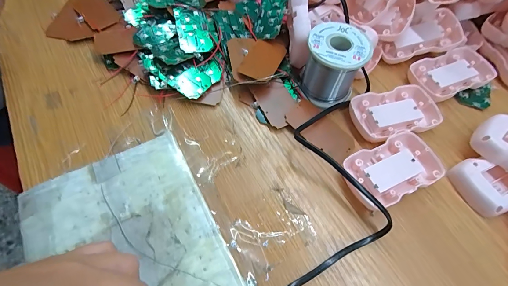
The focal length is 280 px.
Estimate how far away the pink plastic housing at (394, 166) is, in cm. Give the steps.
Opposite edges: (352, 192), (433, 151)
Actual size ≈ 8.6 cm
Size in pixels = √((433 − 352)² + (192 − 151)²) = 91 px
Distance = focal length × actual size ÷ size in pixels = 280 × 8.6 ÷ 91 = 26.5 cm
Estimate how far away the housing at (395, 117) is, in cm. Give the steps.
Opposite edges: (353, 123), (435, 103)
Actual size ≈ 9.1 cm
Size in pixels = √((435 − 353)² + (123 − 103)²) = 84 px
Distance = focal length × actual size ÷ size in pixels = 280 × 9.1 ÷ 84 = 30.3 cm
